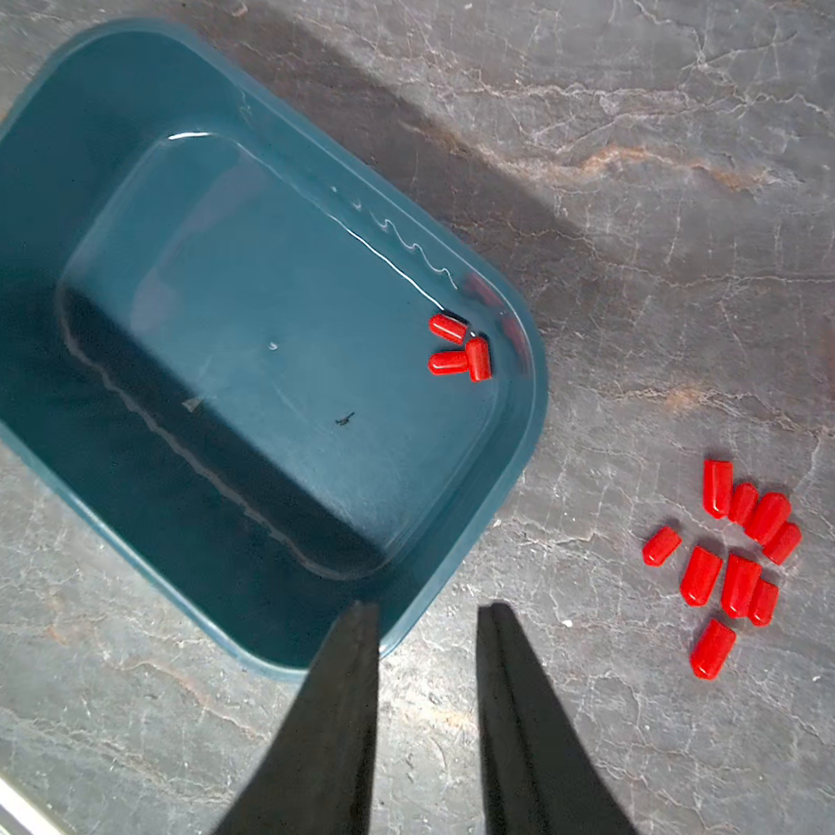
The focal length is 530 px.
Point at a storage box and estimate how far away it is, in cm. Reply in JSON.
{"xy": [6, 255], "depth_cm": 24.6}
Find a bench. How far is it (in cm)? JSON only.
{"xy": [746, 92], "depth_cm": 25.6}
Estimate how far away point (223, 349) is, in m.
0.267
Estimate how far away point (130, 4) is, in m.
0.290
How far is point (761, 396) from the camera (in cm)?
24.5
